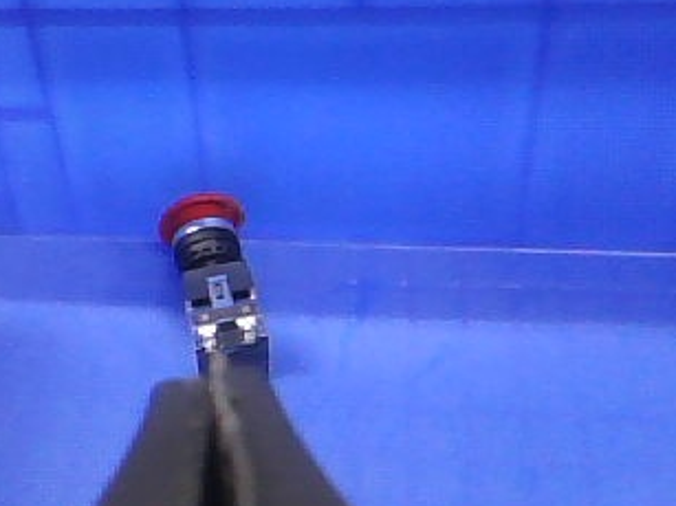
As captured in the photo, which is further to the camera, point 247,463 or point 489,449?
point 489,449

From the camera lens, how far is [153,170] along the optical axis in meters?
0.48

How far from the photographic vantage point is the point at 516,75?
438 millimetres

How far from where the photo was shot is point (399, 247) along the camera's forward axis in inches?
19.83

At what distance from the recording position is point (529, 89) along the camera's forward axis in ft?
1.45

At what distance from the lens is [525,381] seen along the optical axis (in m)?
0.46

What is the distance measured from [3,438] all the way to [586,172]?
26.4 centimetres

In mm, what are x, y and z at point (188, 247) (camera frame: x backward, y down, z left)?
(-458, -2, 63)

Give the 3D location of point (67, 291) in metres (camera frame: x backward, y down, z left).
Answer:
(-0.486, 0.018, 0.123)

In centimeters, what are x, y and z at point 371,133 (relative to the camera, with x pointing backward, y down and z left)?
(-45.9, -5.0, -1.4)

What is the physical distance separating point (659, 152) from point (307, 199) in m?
0.15

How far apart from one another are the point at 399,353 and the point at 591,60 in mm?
141

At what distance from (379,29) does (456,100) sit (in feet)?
0.15

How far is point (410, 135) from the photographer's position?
1.508 ft

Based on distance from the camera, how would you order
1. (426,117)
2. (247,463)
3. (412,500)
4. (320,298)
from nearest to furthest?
(247,463), (412,500), (426,117), (320,298)

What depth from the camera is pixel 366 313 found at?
0.48m

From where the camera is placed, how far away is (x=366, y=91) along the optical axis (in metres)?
0.44

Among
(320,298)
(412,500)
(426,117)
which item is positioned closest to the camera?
(412,500)

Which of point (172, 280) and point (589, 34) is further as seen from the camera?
point (172, 280)

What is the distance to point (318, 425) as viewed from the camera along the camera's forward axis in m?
0.44

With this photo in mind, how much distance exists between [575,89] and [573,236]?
0.08m

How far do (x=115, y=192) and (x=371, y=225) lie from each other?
0.12 meters

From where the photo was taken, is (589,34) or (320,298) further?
(320,298)
